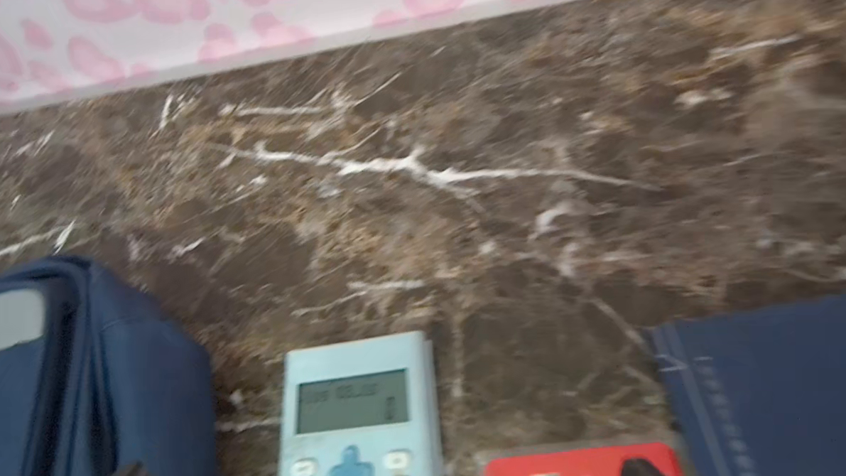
| distance from fingertips to the calculator at (353, 463) | 145 millimeters. |
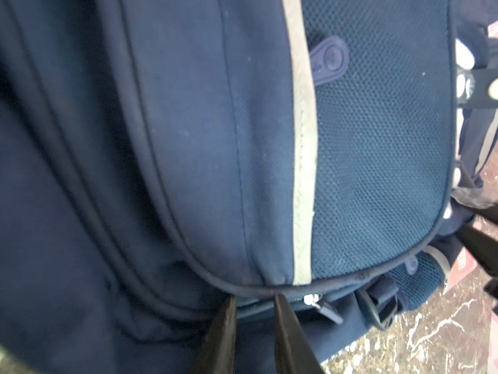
| distance from fingertips to the student bag at (188, 145) | 72 millimeters. |
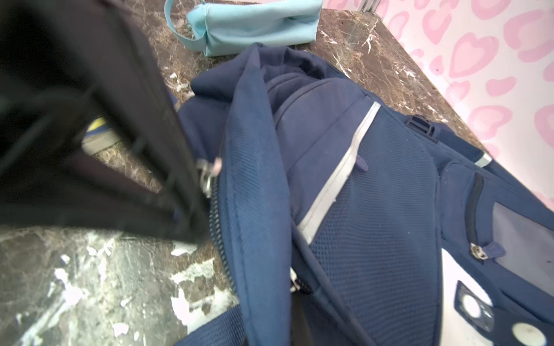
| distance from fingertips to the light-blue pencil pouch at (254, 26) | 313 millimeters. |
